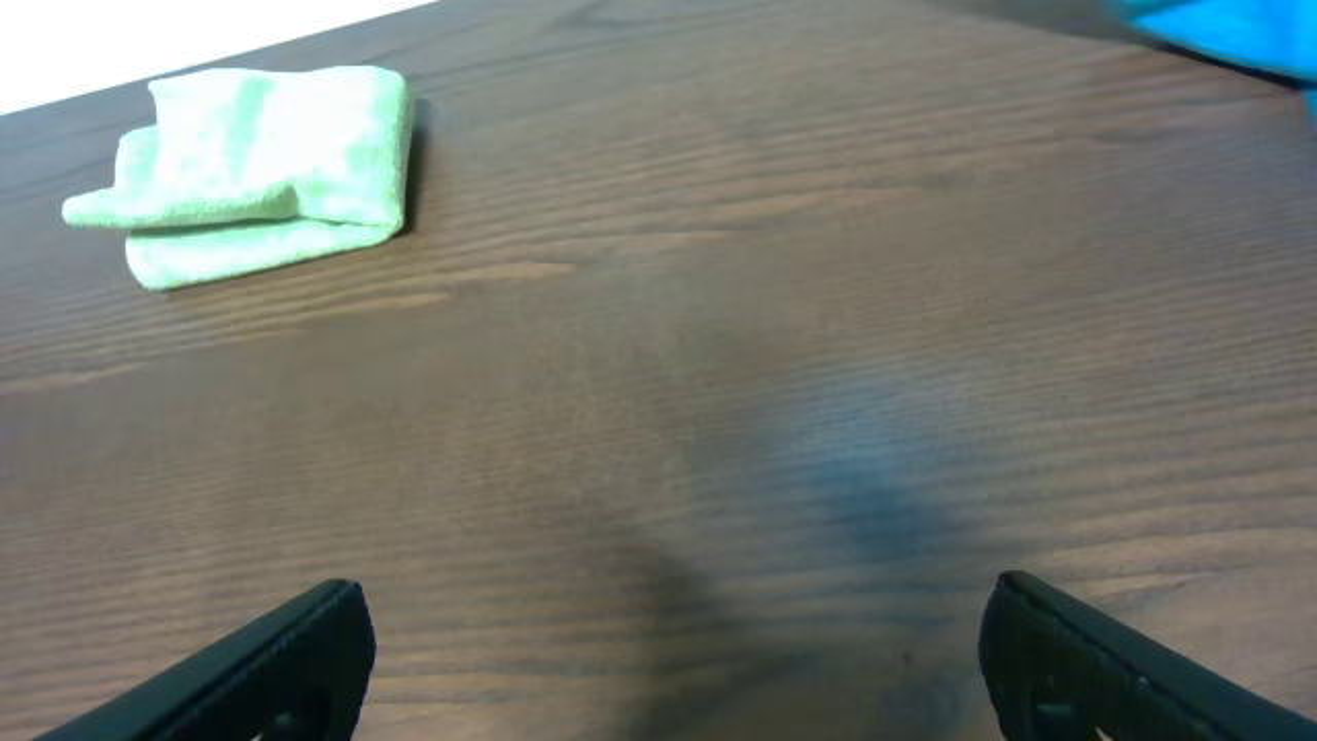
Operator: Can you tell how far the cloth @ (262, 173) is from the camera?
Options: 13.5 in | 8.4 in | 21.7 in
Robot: 13.5 in
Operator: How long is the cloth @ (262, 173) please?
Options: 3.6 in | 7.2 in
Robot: 7.2 in
